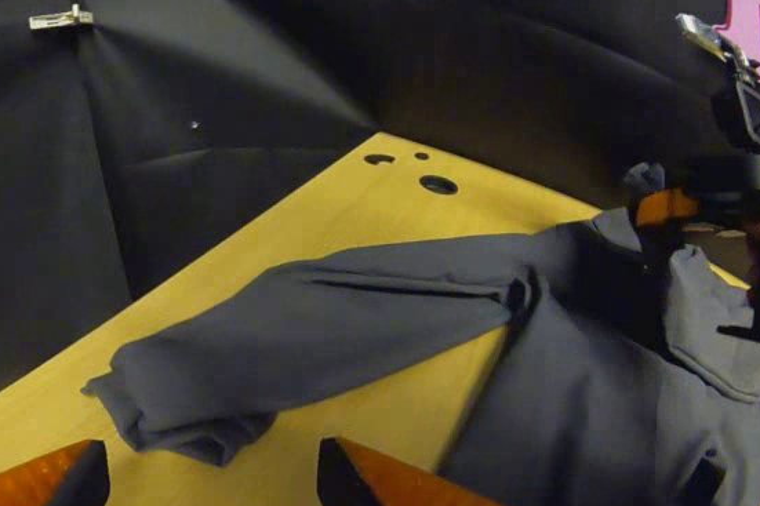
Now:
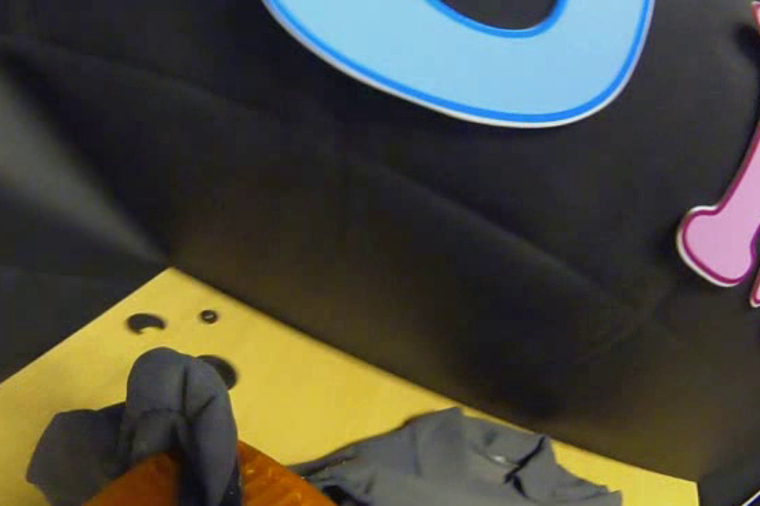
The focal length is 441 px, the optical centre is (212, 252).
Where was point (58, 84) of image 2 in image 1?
[283, 0]
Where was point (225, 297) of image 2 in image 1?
[426, 146]
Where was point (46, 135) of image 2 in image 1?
[276, 39]
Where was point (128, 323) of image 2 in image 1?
[366, 160]
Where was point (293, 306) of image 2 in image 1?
[482, 144]
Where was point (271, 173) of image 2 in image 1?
[452, 37]
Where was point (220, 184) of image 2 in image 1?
[418, 51]
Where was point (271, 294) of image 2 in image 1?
[464, 136]
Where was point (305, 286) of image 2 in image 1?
[489, 122]
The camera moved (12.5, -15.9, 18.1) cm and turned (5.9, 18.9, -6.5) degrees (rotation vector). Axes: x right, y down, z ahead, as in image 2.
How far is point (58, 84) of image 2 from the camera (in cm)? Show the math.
In image 1: (283, 0)
Lens distortion: too large to triangulate
Estimated depth ≈ 42.7 cm
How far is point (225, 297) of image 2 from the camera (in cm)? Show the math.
In image 1: (426, 146)
Lens distortion: too large to triangulate
Estimated depth ≈ 57.4 cm
